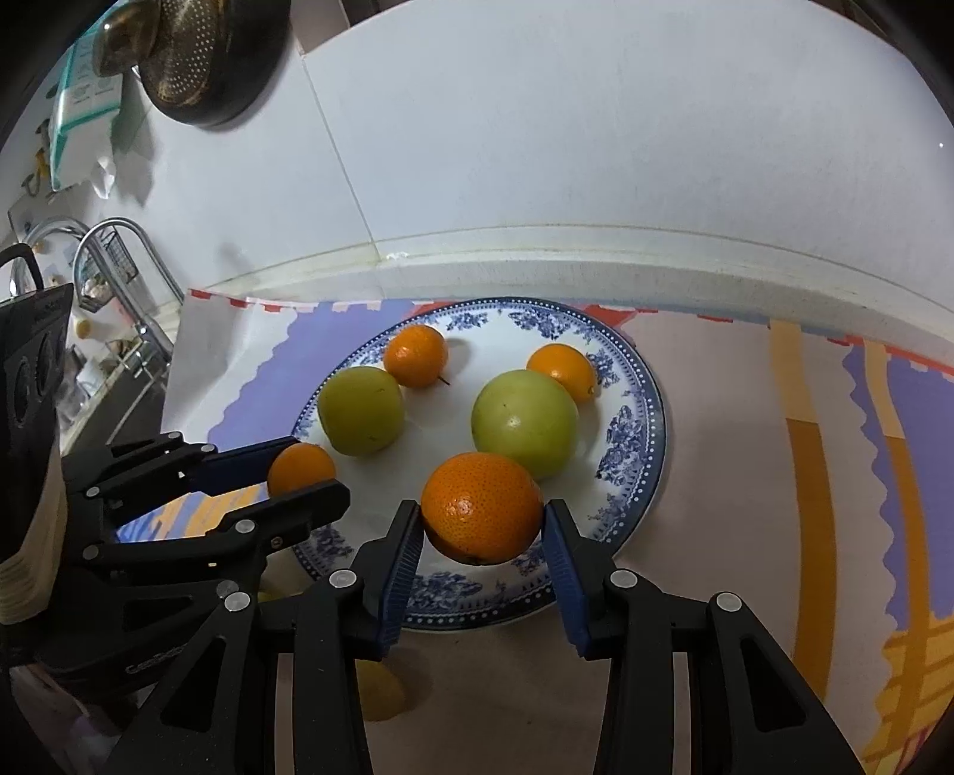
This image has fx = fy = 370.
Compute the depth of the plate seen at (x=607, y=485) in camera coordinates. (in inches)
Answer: 5.9
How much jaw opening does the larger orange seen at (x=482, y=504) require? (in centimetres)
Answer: 3.7
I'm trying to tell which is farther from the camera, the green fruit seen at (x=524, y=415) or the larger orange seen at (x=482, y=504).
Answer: green fruit
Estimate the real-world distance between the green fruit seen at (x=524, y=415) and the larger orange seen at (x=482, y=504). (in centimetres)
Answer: 5.4
